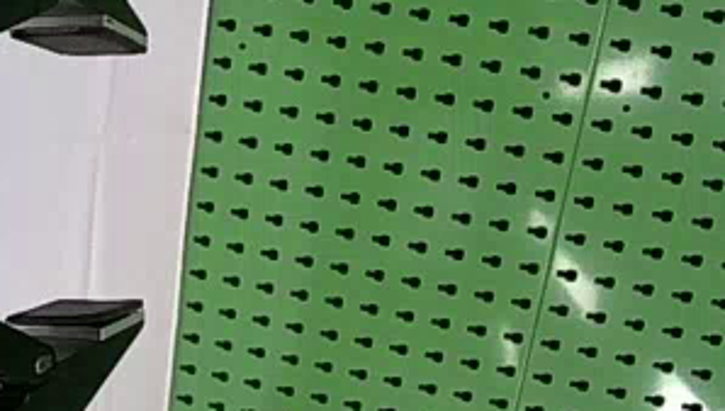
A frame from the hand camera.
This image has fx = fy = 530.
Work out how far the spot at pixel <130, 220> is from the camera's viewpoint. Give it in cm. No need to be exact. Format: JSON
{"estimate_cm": 62}

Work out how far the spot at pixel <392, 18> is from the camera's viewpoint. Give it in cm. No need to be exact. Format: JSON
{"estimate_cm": 69}

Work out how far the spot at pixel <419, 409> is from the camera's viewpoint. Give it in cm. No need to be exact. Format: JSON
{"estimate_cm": 78}

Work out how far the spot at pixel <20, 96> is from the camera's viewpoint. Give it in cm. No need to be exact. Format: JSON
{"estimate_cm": 41}

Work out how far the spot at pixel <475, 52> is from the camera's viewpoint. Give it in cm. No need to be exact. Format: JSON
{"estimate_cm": 68}

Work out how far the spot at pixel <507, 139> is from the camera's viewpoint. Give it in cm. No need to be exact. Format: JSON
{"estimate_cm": 70}

